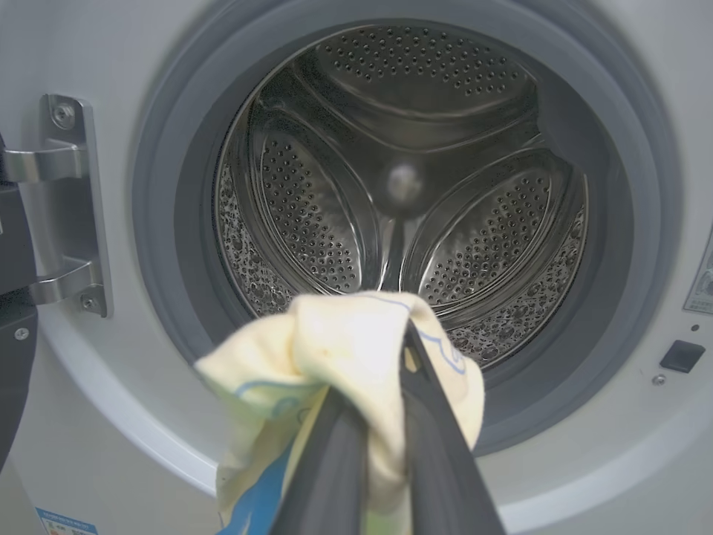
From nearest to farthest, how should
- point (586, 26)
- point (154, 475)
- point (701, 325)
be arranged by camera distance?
point (586, 26), point (701, 325), point (154, 475)

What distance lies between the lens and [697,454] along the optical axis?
0.696ft

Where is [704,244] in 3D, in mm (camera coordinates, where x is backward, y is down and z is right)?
(-169, -12, 175)

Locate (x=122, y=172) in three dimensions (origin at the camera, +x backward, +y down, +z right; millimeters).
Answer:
(-179, -46, -112)

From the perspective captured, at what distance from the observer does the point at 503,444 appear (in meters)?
0.237

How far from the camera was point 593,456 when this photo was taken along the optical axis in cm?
23.3

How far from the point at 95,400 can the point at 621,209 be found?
319 millimetres

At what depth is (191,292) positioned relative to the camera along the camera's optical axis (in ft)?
0.700

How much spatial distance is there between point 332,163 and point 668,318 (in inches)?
13.87

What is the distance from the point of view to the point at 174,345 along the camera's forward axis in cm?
22.3

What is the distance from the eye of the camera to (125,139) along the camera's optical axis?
17.0cm

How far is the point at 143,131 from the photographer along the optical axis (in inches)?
6.50

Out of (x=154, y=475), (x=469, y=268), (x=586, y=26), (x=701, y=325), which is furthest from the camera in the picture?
(x=469, y=268)

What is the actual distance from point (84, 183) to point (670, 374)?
1.105 ft

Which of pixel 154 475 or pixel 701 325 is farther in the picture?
pixel 154 475

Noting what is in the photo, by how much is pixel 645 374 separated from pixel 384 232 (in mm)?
314

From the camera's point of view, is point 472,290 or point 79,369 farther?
point 472,290

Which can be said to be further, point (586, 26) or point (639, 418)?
point (639, 418)

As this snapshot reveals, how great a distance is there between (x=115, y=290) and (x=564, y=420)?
281mm

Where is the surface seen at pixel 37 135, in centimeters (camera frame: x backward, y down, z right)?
(-17.8, -6.4, -15.5)

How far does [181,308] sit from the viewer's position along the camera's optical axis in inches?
8.24

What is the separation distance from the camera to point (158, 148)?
167 mm

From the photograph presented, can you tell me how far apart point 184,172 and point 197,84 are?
0.042 m
